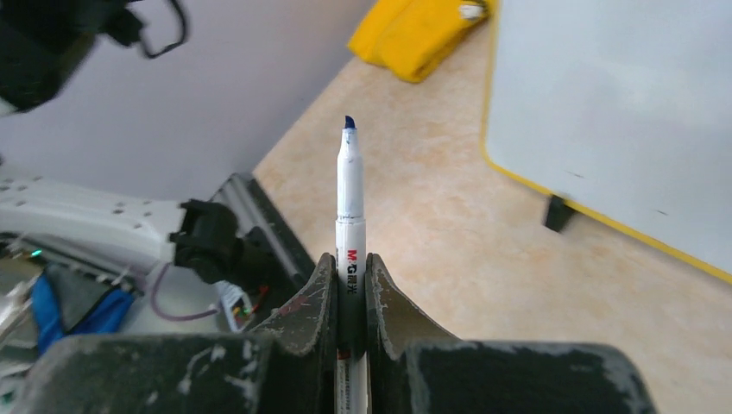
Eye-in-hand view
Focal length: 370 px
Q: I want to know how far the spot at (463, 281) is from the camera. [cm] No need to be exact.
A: 37 centimeters
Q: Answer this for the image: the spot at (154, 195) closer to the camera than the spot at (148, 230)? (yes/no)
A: No
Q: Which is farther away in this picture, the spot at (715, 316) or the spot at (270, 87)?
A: The spot at (270, 87)
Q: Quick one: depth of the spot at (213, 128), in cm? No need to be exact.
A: 72 centimeters
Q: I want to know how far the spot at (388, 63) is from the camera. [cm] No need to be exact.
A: 60 centimeters
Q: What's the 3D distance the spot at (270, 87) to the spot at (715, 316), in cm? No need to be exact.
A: 72 centimeters
